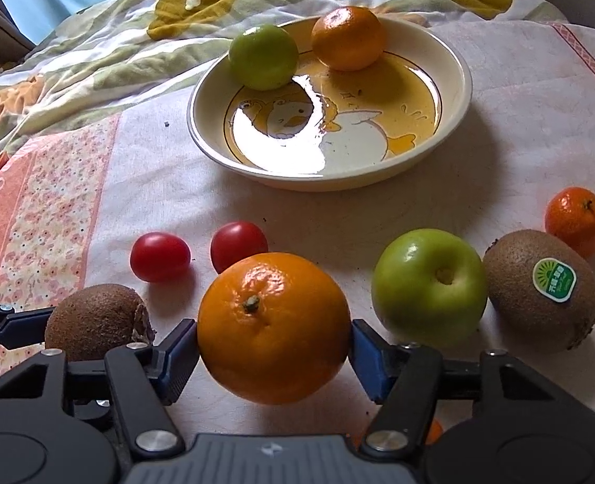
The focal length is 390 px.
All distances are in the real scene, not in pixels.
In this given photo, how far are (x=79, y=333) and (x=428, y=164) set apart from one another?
0.214m

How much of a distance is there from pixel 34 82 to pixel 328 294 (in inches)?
44.62

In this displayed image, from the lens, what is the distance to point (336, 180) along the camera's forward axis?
0.649 feet

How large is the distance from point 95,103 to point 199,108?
62.0cm

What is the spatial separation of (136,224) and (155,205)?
1.9cm

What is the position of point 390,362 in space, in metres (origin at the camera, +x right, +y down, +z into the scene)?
(0.025, 0.032, 0.099)

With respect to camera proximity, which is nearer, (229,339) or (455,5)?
(229,339)

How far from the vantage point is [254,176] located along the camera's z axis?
0.698 feet

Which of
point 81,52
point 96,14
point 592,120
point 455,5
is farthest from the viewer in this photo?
point 96,14

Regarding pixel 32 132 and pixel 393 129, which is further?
pixel 32 132

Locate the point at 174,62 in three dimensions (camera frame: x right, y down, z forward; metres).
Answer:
(-0.249, -0.369, 0.720)

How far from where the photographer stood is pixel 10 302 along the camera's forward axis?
0.799ft

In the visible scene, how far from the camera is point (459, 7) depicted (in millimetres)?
631

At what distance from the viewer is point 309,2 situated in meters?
0.703

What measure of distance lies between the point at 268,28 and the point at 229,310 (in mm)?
237

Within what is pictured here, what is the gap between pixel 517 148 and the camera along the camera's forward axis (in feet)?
0.753

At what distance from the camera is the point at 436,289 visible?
0.476 feet

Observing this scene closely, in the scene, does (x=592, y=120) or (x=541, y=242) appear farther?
(x=592, y=120)

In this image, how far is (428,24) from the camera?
612 millimetres

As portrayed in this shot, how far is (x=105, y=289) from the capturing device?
0.166 metres

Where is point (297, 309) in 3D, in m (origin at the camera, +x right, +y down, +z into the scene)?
(0.000, 0.021, 0.120)

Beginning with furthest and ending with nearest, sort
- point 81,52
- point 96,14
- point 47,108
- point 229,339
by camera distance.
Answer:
point 96,14
point 81,52
point 47,108
point 229,339

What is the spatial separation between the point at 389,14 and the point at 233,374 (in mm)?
745
